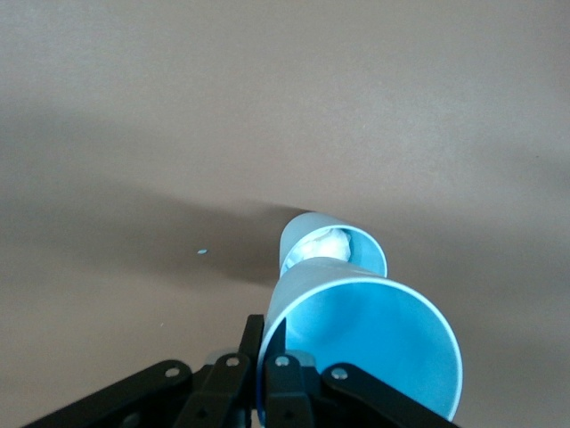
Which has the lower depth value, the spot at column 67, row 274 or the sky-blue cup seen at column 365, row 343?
sky-blue cup seen at column 365, row 343

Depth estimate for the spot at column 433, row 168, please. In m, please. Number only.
0.313

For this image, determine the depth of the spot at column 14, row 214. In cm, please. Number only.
27.5

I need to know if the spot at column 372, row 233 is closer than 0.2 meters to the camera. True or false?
false

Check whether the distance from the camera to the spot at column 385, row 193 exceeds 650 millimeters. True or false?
false

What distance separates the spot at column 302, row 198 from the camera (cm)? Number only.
30.4

